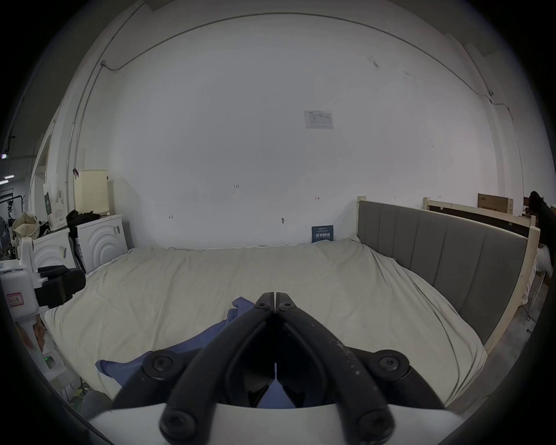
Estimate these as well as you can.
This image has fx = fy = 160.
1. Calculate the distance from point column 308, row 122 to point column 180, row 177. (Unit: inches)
44 in
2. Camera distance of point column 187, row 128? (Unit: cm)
110 cm
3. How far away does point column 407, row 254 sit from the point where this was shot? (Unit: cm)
57 cm
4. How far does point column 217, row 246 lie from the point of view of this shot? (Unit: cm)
127 cm
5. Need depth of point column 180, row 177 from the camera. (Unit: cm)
118 cm
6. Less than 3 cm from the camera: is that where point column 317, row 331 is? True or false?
false
